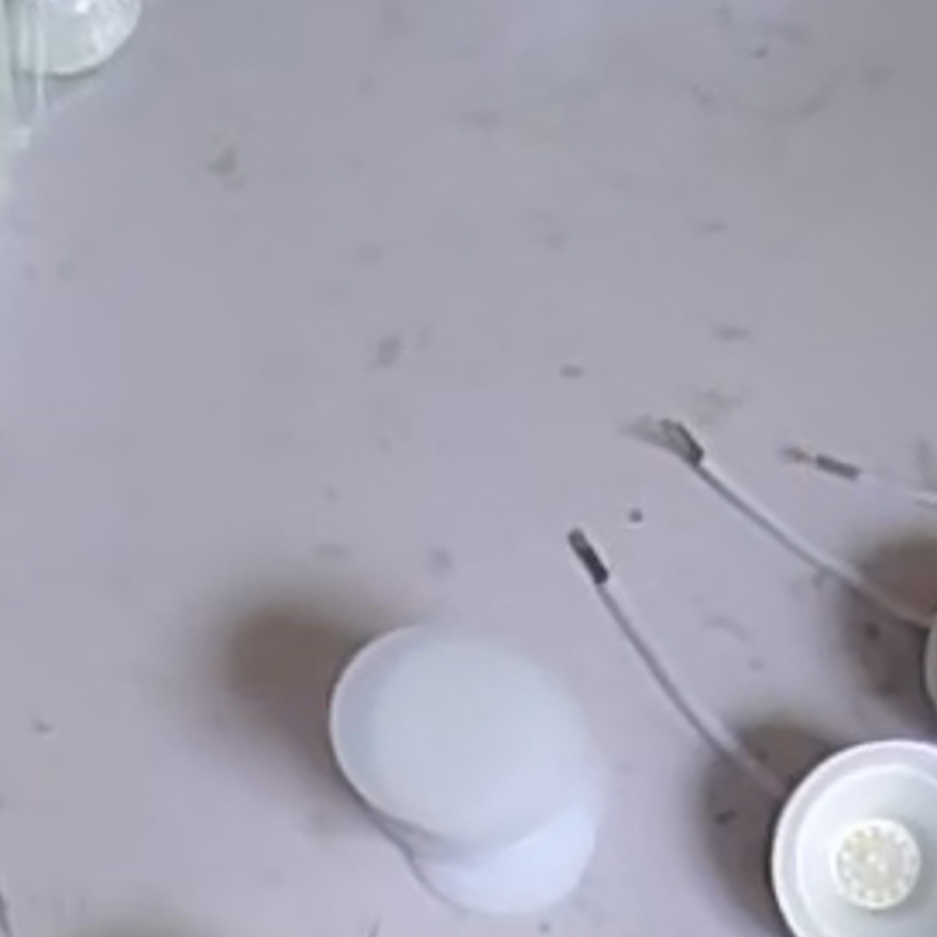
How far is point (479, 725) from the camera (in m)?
0.54
